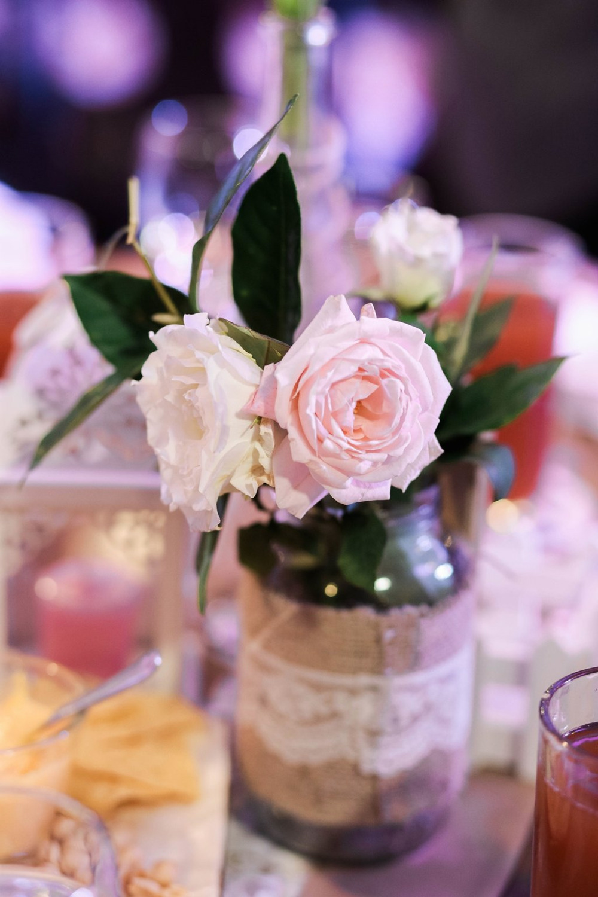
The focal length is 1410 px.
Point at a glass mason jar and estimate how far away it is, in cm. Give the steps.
Location: (357, 692)
Edge pixels: (323, 857), (398, 504)
Size in the image = sqrt((398 - 323)^2 + (857 - 504)^2) = 361 px
Real size: about 15.0 cm
Distance = focal length * real size / size in the image = 1410 * 15.0 / 361 = 58.6 cm
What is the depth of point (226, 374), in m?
0.49
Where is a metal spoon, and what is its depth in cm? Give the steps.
Location: (107, 687)
Edge pixels: (34, 733), (161, 656)
Size in the image = sqrt((161 - 34)^2 + (733 - 656)^2) = 149 px
Real size: about 6.3 cm
Distance = focal length * real size / size in the image = 1410 * 6.3 / 149 = 59.6 cm
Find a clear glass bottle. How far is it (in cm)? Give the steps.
Location: (310, 145)
Edge pixels: (292, 19), (313, 315)
Size in the image = sqrt((313 - 292)^2 + (315 - 19)^2) = 297 px
Real size: about 15.5 cm
Distance = focal length * real size / size in the image = 1410 * 15.5 / 297 = 73.6 cm
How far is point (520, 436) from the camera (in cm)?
77.3
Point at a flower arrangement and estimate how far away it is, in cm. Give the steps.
Location: (308, 384)
Edge pixels: (100, 351), (527, 405)
Size in the image = sqrt((527 - 100)^2 + (405 - 351)^2) = 430 px
Real size: about 15.3 cm
Distance = focal length * real size / size in the image = 1410 * 15.3 / 430 = 50.2 cm
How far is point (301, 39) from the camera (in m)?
0.71
